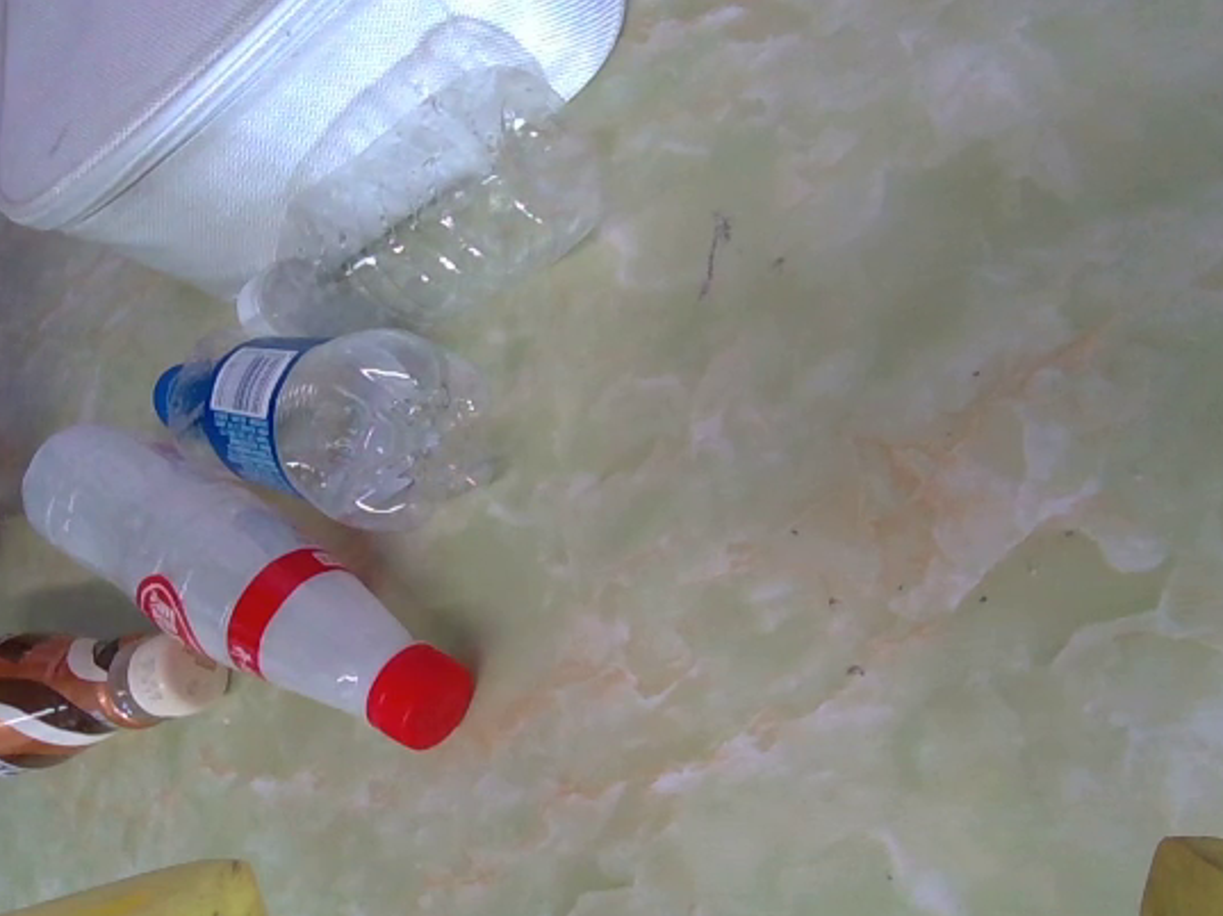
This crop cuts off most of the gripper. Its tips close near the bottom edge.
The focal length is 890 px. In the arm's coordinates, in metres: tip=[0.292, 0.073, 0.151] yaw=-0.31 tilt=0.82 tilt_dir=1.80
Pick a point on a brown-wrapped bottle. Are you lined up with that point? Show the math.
Brown-wrapped bottle: pixel (37, 698)
Spot straight below the gripper: (985, 817)
Gap right in the image ≈ -0.337 m
Gap up in the image ≈ 0.044 m
Image right, in the arm's axes = (cos(yaw), sin(yaw)) = (cos(-0.31), sin(-0.31)) = (0.952, -0.305)
Image up, in the arm's axes = (-sin(yaw), cos(yaw)) = (0.305, 0.952)
Move = gap right · image right + gap up · image up = -0.337 · (0.952, -0.305) + 0.044 · (0.305, 0.952) = (-0.307, 0.145) m
Goal = tip + move = (0.292, 0.073) + (-0.307, 0.145) = (-0.015, 0.218) m
Length of the move = √((-0.307)² + 0.145²) = 0.340 m
Lined up (within 0.02 m)? 0.340 ≥ 0.02, so no
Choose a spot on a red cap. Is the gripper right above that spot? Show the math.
Red cap: pixel (422, 691)
Spot straight below the gripper: (985, 817)
Gap right in the image ≈ -0.157 m
Gap up in the image ≈ 0.038 m
Image right, in the arm's axes = (cos(yaw), sin(yaw)) = (cos(-0.31), sin(-0.31)) = (0.952, -0.305)
Image up, in the arm's axes = (-sin(yaw), cos(yaw)) = (0.305, 0.952)
Move = gap right · image right + gap up · image up = -0.157 · (0.952, -0.305) + 0.038 · (0.305, 0.952) = (-0.138, 0.084) m
Goal = tip + move = (0.292, 0.073) + (-0.138, 0.084) = (0.154, 0.157) m
Length of the move = √((-0.138)² + 0.084²) = 0.162 m
Lined up (within 0.02 m)? 0.162 ≥ 0.02, so no
